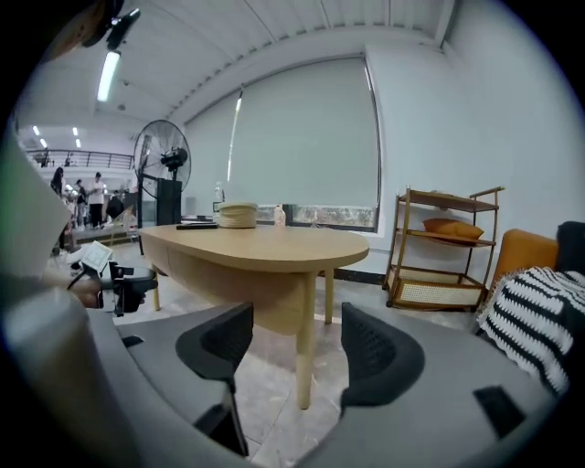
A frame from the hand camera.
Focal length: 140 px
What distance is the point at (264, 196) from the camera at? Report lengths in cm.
157 cm
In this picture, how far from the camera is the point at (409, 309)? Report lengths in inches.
26 in
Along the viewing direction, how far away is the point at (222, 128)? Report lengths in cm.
174 cm
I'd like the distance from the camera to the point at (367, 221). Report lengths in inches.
52 in
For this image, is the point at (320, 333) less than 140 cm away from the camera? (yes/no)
yes
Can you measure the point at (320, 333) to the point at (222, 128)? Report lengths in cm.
274 cm
